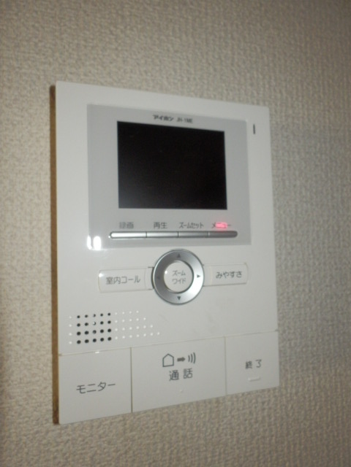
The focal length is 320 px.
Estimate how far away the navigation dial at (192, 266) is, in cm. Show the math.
Edge pixels: (177, 249), (177, 305)
True span ≈ 3.4 cm
Apparent span = 305 − 249 = 56 px
Distance from the camera = focal length × true span ÷ apparent span = 320 × 3.4 ÷ 56 = 19.4 cm
